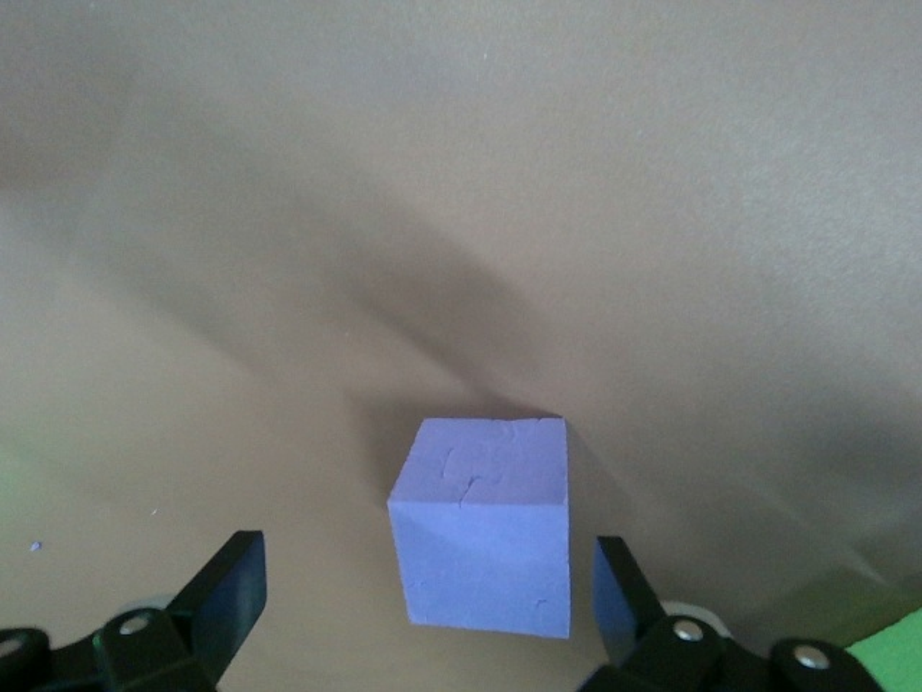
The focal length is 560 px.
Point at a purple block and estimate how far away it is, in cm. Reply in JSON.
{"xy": [479, 508], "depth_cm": 18.6}
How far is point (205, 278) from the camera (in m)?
0.236
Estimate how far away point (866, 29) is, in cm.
16.9
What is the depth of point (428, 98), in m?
0.196
